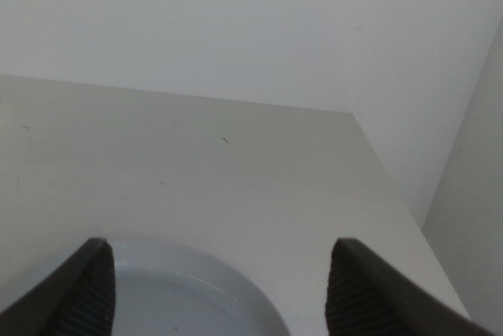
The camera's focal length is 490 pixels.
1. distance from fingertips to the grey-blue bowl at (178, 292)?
22.5 cm.
